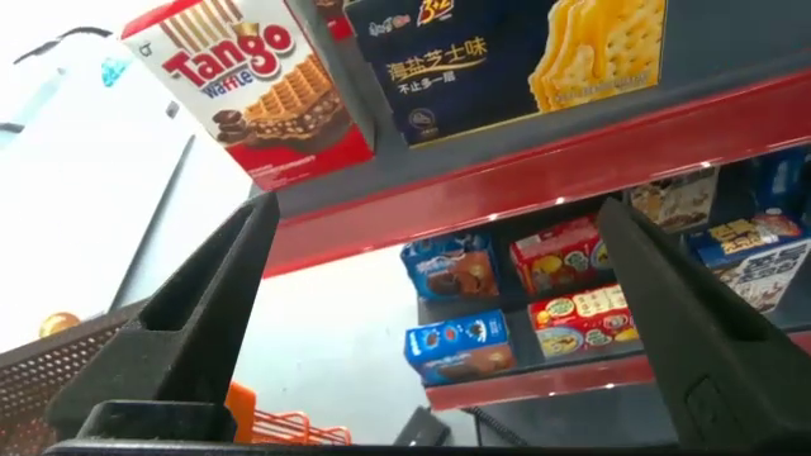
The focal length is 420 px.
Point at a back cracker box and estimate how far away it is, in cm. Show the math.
Position in the image: (483, 62)
Endpoints: (374, 72), (658, 72)
Size in pixels = 658 - 374 = 284 px
True size ≈ 16.2 cm
Distance = focal length * true size / size in pixels = 420 * 16.2 / 284 = 24.0 cm
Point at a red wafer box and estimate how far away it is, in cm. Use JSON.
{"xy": [226, 51], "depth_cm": 23.3}
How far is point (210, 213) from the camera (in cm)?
195.8
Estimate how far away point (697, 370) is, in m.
0.084
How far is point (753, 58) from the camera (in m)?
0.227
